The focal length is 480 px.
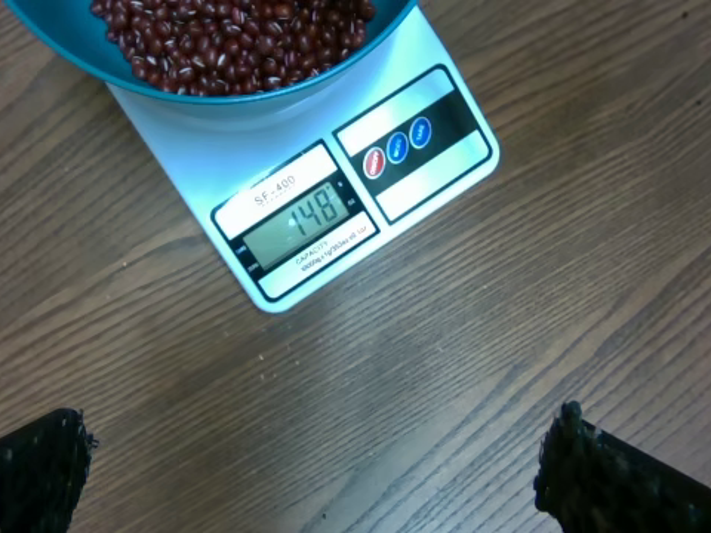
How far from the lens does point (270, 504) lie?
0.851 ft

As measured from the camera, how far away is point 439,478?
0.893ft

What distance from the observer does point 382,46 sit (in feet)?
0.80

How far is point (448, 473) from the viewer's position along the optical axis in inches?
10.74

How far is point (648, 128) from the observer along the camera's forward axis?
289mm

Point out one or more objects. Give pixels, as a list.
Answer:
- round bright blue bowl [62, 27]

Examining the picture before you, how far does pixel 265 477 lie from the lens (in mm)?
259

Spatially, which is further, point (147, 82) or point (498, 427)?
point (498, 427)

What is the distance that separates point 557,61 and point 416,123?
0.10 metres

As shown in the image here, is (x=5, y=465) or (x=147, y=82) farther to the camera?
(x=147, y=82)

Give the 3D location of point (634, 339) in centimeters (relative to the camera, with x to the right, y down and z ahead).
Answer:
(16.1, 4.3, 28.7)

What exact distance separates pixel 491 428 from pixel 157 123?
0.24 metres

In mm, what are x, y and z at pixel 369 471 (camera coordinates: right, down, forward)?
(8, 114, 267)

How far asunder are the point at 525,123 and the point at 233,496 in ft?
0.87

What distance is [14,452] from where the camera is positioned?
7.0 cm

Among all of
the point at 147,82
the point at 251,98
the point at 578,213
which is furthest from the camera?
the point at 578,213

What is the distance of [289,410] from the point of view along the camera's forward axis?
0.26 meters

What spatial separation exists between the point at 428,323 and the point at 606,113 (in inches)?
6.27
